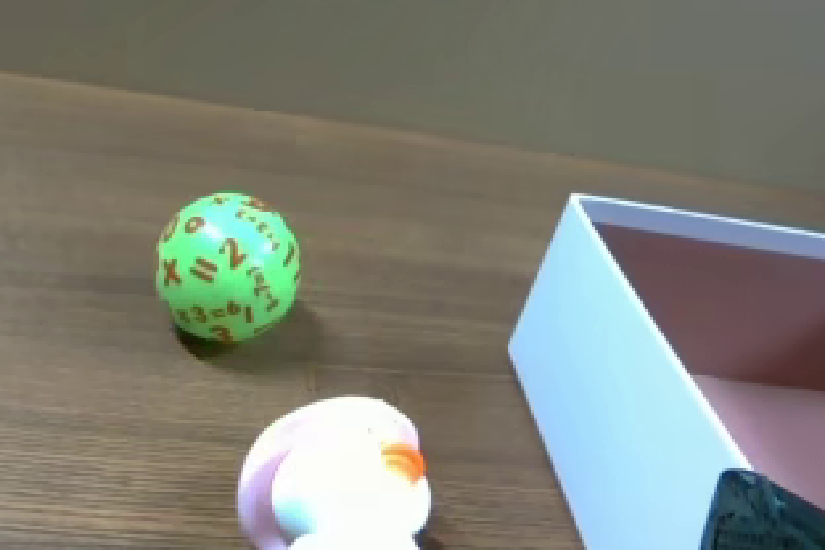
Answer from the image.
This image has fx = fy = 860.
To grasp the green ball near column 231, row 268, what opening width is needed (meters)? 0.060 meters
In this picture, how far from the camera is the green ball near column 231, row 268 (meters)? 0.352 meters
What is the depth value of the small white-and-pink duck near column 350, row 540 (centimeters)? 25.4 centimeters
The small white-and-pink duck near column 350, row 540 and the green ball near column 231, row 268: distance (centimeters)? 13.0 centimeters
